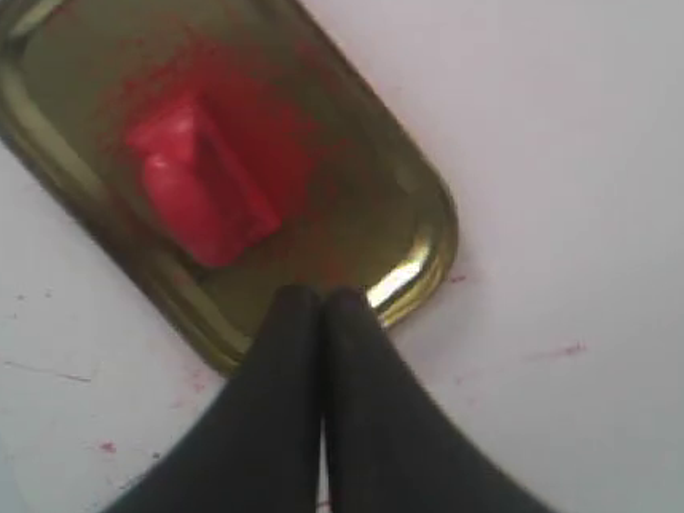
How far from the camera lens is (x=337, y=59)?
8.36 inches

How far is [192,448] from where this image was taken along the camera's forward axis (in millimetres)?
80

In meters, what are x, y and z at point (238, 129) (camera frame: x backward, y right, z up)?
(-0.217, -0.029, 0.035)

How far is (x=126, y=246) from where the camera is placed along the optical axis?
220 mm

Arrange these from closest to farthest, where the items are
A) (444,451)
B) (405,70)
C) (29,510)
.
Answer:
(444,451)
(405,70)
(29,510)

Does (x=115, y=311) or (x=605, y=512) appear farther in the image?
(x=605, y=512)

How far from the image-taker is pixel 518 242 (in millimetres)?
235

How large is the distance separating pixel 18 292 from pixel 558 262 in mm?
157

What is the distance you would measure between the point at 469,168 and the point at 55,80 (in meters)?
0.119

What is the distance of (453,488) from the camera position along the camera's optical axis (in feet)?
0.242

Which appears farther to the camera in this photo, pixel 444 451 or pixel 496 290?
pixel 496 290

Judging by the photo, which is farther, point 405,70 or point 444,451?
point 405,70

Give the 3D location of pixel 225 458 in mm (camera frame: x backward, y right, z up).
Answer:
(-78, -11, -19)

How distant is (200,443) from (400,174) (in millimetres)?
152

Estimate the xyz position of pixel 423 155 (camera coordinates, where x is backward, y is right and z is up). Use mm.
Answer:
(-221, 23, 29)

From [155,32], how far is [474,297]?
11.9 centimetres

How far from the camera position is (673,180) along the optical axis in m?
0.234

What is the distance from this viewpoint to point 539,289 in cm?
23.9

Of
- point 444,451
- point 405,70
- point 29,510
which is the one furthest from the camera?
point 29,510

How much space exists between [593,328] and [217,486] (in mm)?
191

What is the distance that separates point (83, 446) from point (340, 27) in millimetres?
143

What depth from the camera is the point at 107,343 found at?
0.230 m

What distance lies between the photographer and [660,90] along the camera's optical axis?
0.227 metres
